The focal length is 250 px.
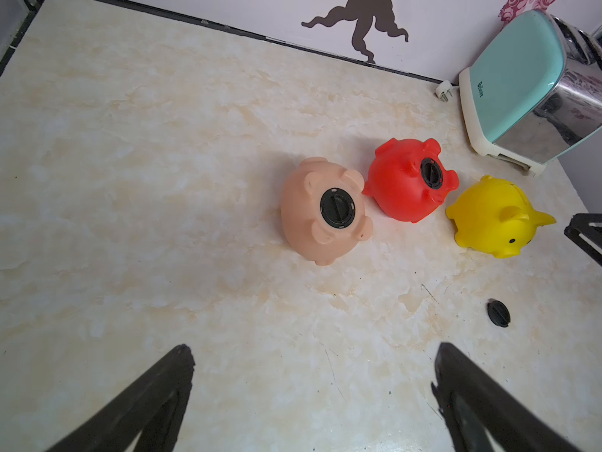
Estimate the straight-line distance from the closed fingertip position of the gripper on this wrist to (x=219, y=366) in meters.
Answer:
0.226

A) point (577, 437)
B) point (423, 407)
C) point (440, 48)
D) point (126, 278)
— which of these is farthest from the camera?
point (440, 48)

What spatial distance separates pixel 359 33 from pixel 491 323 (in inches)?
23.06

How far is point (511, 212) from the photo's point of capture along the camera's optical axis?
1.131 ft

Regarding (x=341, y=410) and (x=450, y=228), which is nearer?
(x=341, y=410)

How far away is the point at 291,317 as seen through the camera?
316 mm

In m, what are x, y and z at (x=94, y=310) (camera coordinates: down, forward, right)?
(0.081, 0.274, -0.212)

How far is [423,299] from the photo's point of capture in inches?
14.55

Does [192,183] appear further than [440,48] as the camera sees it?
No

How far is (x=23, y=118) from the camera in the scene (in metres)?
0.328

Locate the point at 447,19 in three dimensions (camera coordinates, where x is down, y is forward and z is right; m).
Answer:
(-0.432, 0.535, 0.329)

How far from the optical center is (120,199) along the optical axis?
12.58 inches

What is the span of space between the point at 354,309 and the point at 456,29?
638 mm

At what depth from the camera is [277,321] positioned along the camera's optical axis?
0.311 meters

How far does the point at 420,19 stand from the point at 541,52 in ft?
0.791

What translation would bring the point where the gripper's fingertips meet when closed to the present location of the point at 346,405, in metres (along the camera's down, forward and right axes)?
(0.145, 0.199, 0.048)

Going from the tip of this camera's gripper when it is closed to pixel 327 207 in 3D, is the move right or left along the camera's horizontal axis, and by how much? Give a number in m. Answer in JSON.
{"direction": "right", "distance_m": 0.025}

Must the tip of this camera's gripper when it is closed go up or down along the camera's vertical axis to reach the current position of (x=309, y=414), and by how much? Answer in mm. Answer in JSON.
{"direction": "down", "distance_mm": 146}

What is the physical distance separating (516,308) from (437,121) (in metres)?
0.376

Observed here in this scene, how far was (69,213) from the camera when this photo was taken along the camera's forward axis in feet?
0.987

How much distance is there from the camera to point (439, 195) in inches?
13.03

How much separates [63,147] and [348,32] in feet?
1.794

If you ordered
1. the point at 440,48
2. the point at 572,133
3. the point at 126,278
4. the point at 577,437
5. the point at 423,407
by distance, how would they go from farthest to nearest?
the point at 440,48 > the point at 572,133 > the point at 577,437 > the point at 423,407 > the point at 126,278

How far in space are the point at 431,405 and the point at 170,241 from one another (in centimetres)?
37.6

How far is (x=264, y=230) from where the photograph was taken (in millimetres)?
349

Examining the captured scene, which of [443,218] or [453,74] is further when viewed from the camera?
[453,74]

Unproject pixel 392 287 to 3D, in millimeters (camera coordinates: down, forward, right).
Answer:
(83, 366, 135)
